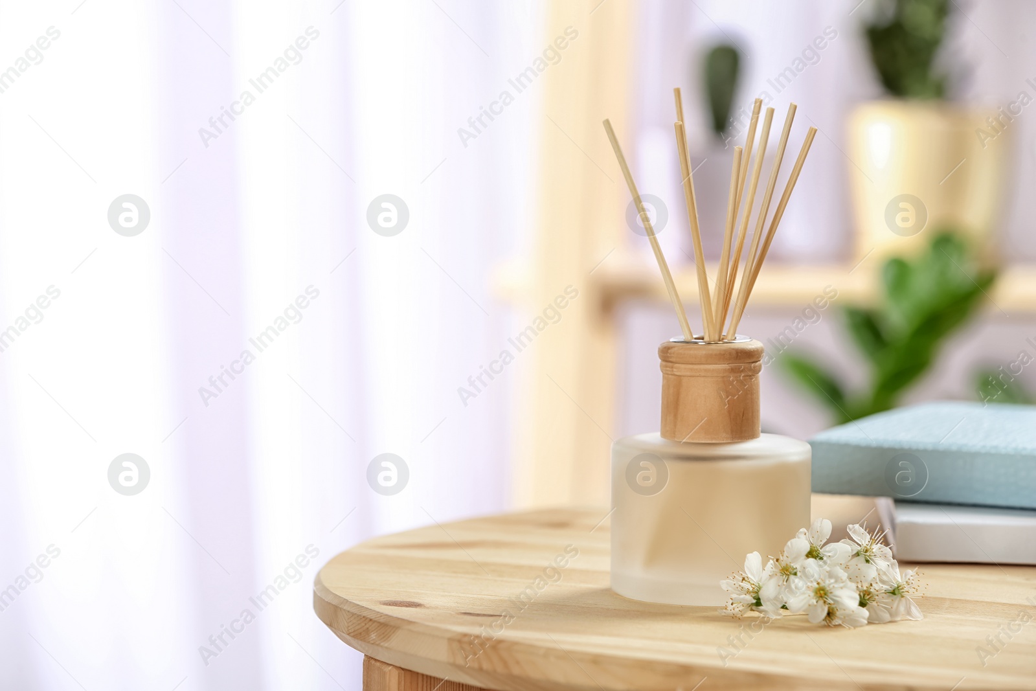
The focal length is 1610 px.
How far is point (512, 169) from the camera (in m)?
1.350
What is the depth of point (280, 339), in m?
1.006
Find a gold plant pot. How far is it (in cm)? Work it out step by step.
Position in the image: (925, 173)
Endpoints: (855, 204), (1016, 125)
Size in pixels = sqrt((1016 - 855)^2 + (204 - 125)^2) = 179 px
Real size ≈ 14.7 cm
Distance = focal length * real size / size in pixels = 1610 * 14.7 / 179 = 132.2 cm
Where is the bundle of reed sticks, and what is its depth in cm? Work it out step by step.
Position in the image: (733, 227)
Endpoints: (706, 341), (757, 98)
Size in pixels = sqrt((757 - 706)^2 + (341 - 98)^2) = 248 px
Real size ≈ 9.8 cm
Distance = focal length * real size / size in pixels = 1610 * 9.8 / 248 = 63.6 cm
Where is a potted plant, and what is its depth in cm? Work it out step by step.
Position in the image: (718, 141)
Endpoints: (709, 257), (724, 43)
Size in pixels = sqrt((724 - 709)^2 + (257 - 43)^2) = 215 px
Real size ≈ 17.7 cm
Distance = focal length * real size / size in pixels = 1610 * 17.7 / 215 = 132.5 cm
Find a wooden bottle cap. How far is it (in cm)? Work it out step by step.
Position in the image: (711, 390)
Endpoints: (693, 441), (728, 341)
Size in pixels = sqrt((728 - 693)^2 + (441 - 341)^2) = 106 px
Real size ≈ 4.1 cm
Distance = focal length * real size / size in pixels = 1610 * 4.1 / 106 = 62.3 cm
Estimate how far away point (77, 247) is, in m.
0.872
